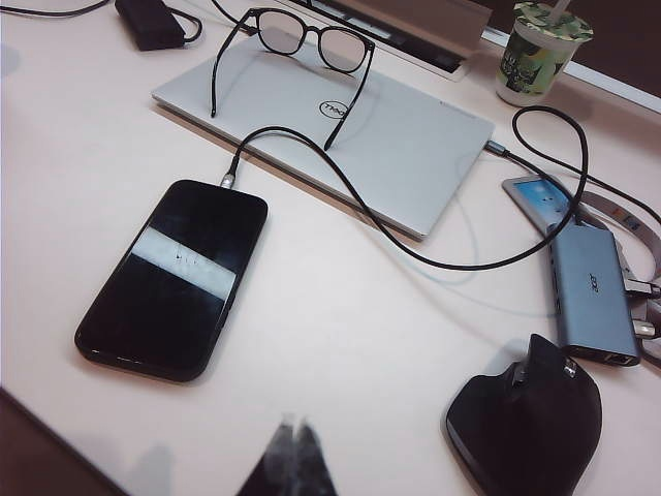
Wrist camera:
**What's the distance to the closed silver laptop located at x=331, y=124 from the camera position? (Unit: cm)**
46.9 cm or so.

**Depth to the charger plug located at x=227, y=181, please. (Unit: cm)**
Looks like 39.6 cm.

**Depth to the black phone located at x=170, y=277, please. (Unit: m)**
0.323 m or so.

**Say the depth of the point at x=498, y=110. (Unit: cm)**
56.8 cm, roughly.

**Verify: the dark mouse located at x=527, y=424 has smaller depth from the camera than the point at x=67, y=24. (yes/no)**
yes

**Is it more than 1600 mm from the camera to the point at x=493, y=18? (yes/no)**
no

